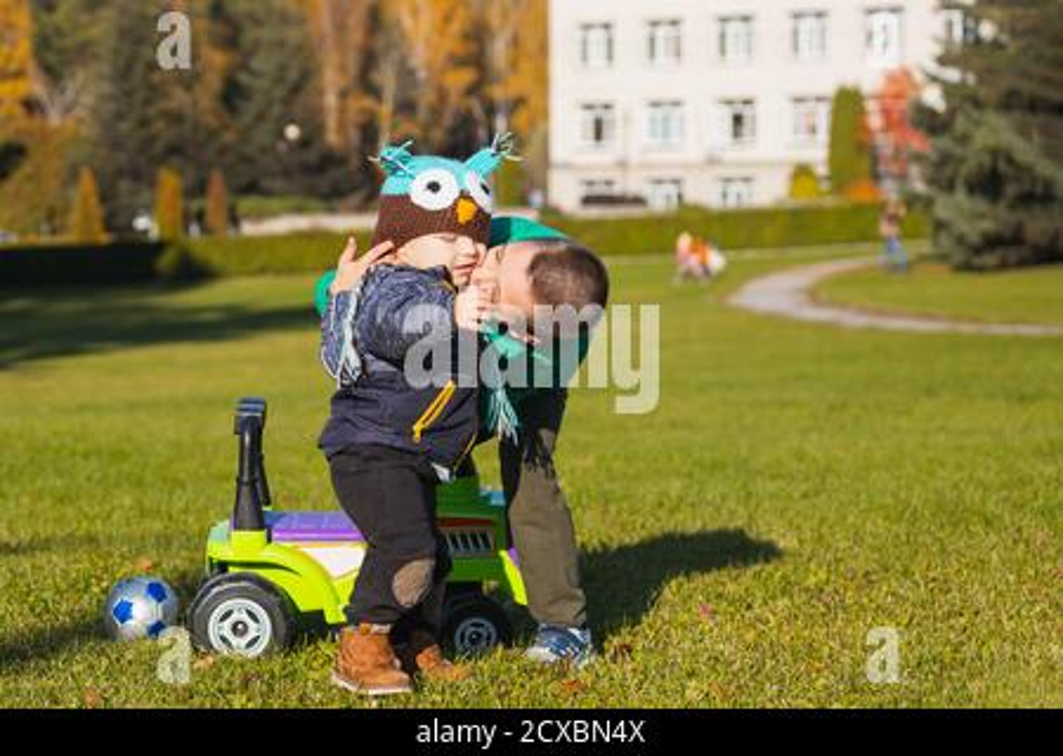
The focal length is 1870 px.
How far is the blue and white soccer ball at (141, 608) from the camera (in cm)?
652.3
